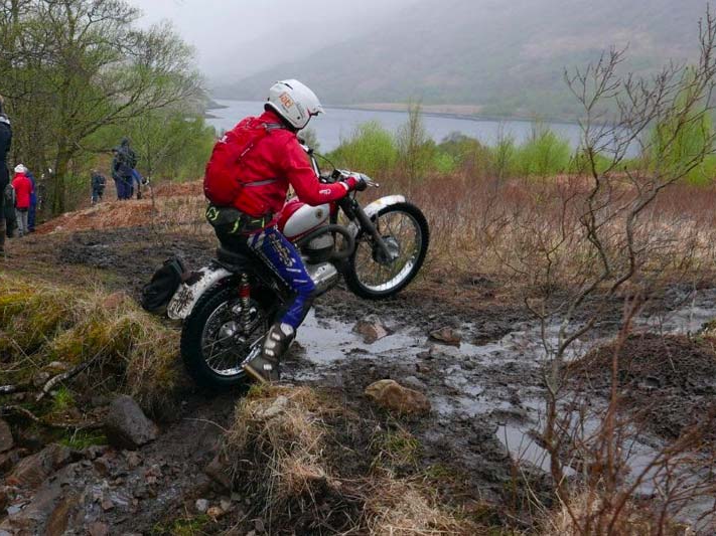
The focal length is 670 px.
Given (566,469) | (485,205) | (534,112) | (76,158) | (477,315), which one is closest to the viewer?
(566,469)

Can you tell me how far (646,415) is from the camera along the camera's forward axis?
4164 millimetres

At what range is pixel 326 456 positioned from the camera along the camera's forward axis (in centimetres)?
379

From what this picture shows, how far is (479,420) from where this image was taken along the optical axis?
171 inches

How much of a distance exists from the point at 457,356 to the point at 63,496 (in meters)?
3.04

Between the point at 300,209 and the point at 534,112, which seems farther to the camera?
the point at 534,112

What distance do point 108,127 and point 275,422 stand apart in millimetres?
22173

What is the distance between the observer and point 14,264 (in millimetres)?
7346

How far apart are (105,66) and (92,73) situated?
276cm

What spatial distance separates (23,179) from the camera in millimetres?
14844

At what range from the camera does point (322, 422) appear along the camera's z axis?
4039 mm

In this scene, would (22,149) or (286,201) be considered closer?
(286,201)

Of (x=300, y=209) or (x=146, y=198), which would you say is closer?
(x=300, y=209)

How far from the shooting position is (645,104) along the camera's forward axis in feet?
13.9

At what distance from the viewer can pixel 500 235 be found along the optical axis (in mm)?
9417

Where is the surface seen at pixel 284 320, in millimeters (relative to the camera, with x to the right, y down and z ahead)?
(-523, 372, 4747)

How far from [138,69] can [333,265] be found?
20.5m

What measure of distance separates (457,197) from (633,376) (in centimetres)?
821

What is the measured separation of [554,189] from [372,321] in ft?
28.8

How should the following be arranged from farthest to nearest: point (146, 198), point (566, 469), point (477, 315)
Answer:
1. point (146, 198)
2. point (477, 315)
3. point (566, 469)

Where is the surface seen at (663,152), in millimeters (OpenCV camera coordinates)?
(1738, -660, 3854)

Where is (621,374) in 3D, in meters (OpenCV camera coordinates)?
(1.91, 0.77, 4.90)

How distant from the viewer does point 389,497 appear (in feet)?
11.2
